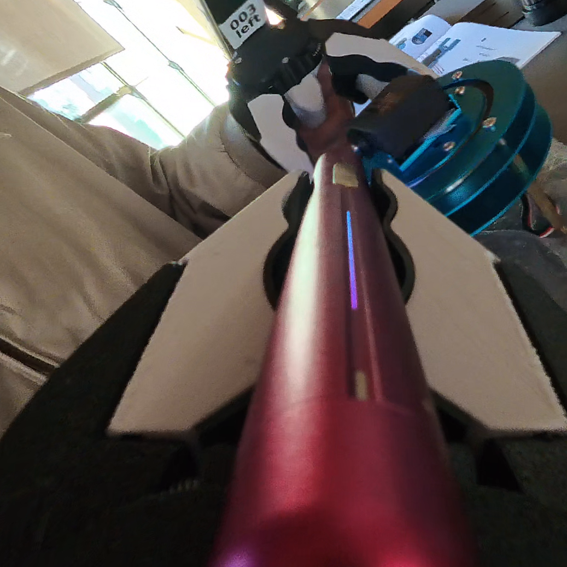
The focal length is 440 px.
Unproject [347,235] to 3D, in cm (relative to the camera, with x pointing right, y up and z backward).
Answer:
(1.3, 1.0, -8.4)

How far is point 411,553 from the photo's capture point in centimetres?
4.3

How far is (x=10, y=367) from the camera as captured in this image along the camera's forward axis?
29.7cm

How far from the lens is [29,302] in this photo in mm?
324

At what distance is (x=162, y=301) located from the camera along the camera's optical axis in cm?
9.0

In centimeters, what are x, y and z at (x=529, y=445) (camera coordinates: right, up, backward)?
(3.5, -2.2, -6.1)

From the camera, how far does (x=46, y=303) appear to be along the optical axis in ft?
1.081

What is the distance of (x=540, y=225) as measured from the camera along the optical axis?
0.695 feet

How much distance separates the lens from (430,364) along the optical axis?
72 millimetres

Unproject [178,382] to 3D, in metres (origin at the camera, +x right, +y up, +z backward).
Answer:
(-0.016, -0.014, -0.075)

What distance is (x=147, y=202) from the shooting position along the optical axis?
454 mm

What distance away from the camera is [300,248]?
0.087 meters
